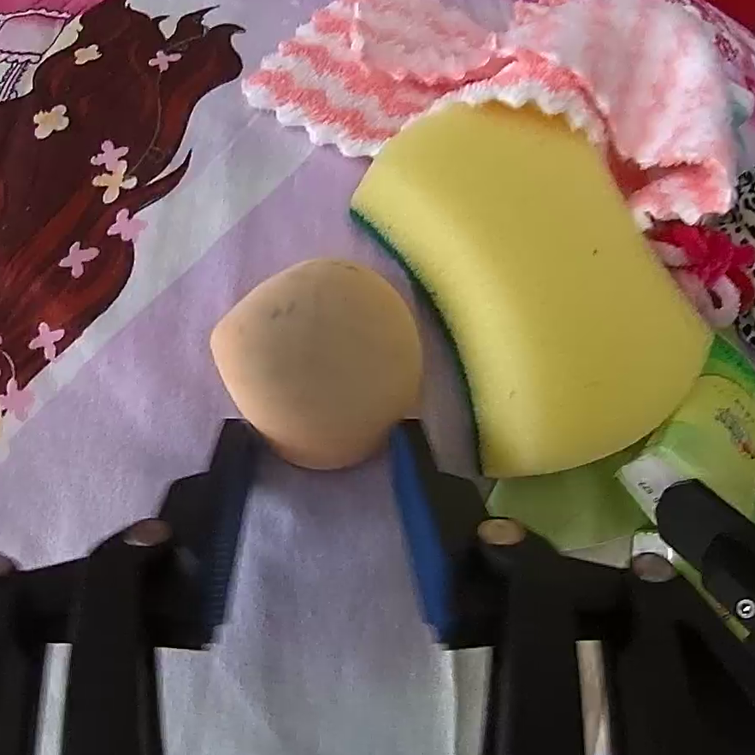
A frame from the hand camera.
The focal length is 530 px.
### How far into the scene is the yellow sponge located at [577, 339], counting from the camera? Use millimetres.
Roughly 110 mm

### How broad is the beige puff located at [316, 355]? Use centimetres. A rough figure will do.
Roughly 5 cm

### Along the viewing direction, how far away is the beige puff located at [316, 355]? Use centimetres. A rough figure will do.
Roughly 12 cm

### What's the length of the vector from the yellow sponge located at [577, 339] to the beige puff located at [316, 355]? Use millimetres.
Roughly 60 mm

